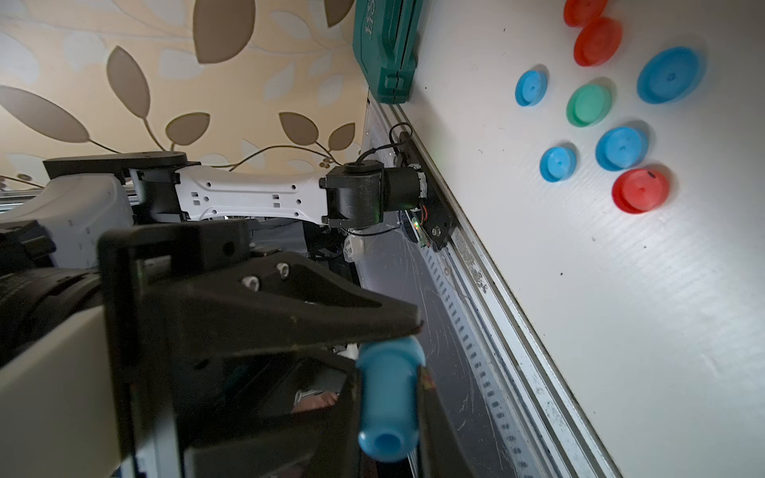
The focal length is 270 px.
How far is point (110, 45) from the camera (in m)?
0.43
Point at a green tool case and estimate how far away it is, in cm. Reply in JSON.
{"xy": [386, 18], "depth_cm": 36.2}
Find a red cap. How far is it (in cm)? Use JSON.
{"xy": [641, 186], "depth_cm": 16.2}
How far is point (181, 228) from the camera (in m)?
0.11
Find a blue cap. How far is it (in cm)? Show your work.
Location: (622, 145)
Edge pixels: (617, 128), (625, 168)
Apparent span = √((625 − 617)² + (168 − 128)²) = 41 px
True span ≈ 2.5 cm
Distance = focal length × true span / apparent span = 270 × 2.5 / 41 = 16.5 cm
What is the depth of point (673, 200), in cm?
15.0
